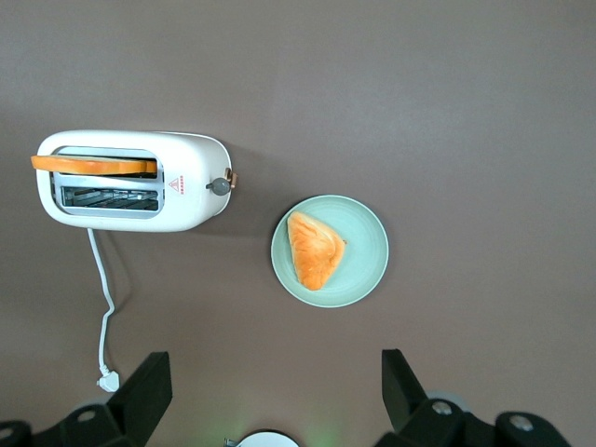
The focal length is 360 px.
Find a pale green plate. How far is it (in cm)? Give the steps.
Pixel: (358, 274)
Edges: (271, 250), (388, 250)
Size in the image = 388 − 271 = 117 px
Physical size ≈ 20.2 cm
Depth = focal length × physical size ÷ size in the image = 360 × 20.2 ÷ 117 = 62.2 cm
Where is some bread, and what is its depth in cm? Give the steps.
Pixel: (318, 247)
Edges: (289, 238), (335, 269)
Size in the image = √((335 − 289)² + (269 − 238)²) = 55 px
Physical size ≈ 9.7 cm
Depth = focal length × physical size ÷ size in the image = 360 × 9.7 ÷ 55 = 63.5 cm
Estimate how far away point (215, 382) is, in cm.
69.1
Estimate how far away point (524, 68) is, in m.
0.566
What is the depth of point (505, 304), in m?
0.645
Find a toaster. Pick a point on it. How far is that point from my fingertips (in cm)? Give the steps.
Where the fingertips would meet: pixel (279, 347), depth ≈ 15.5 cm
Toaster: pixel (187, 185), depth ≈ 45.5 cm
Forward = object depth − fingertip depth = 45.5 − 15.5 = 30.0 cm
Right of the fingertips ≈ -13.5 cm
Down from the fingertips ≈ -10.2 cm
Distance = √(forward² + right² + down²) = √(30.0² + (-13.5)² + (-10.2)²) = 34.4 cm
